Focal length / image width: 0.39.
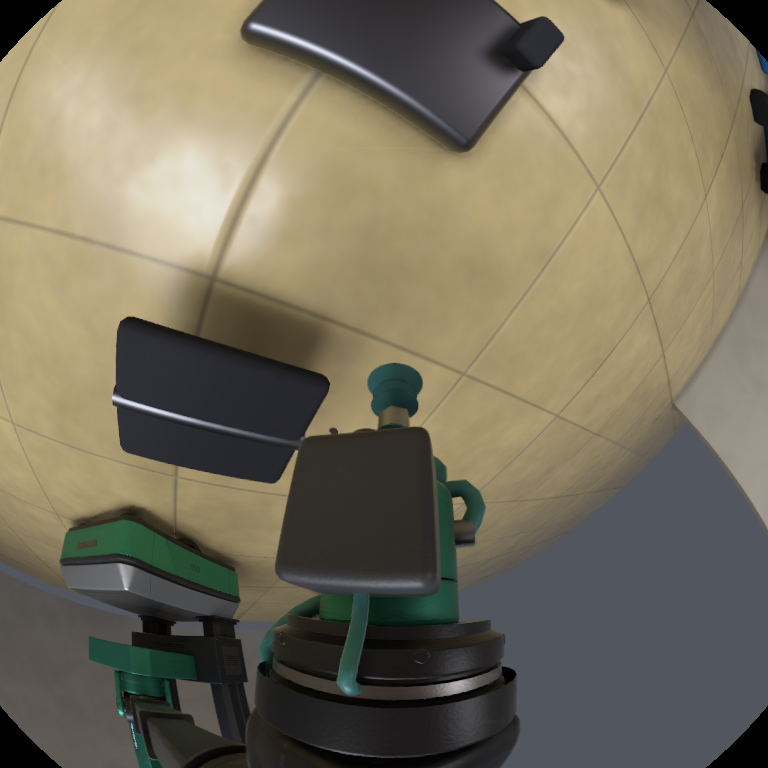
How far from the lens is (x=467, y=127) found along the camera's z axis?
0.271 m

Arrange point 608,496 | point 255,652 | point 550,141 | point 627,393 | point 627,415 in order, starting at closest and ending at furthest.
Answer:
point 550,141
point 627,393
point 627,415
point 255,652
point 608,496

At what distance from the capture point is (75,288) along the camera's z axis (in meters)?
0.271

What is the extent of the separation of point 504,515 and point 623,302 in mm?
1224

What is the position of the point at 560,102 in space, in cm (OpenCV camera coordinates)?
(29.4, -47.0, 28.2)

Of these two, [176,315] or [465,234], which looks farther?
[465,234]

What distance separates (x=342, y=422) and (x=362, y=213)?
40.0 centimetres

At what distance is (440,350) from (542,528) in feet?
8.142

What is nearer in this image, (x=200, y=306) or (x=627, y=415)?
(x=200, y=306)

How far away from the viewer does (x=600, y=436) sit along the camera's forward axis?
3.917 feet

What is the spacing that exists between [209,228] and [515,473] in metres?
1.198

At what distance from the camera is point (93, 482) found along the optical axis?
50.8cm

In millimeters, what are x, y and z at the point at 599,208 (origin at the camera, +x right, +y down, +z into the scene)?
(441, -359, 433)

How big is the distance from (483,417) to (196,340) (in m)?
0.669

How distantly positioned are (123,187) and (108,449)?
1.794ft

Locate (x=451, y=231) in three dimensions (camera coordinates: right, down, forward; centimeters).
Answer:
(10.3, -23.3, 41.4)

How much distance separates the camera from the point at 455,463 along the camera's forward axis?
0.859 m

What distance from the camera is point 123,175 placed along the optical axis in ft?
0.711

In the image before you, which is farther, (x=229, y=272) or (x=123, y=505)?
(x=123, y=505)

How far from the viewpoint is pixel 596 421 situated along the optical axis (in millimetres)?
1051

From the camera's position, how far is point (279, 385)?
0.320 m

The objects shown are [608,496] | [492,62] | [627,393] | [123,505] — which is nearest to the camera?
[492,62]

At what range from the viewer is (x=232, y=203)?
0.997 ft
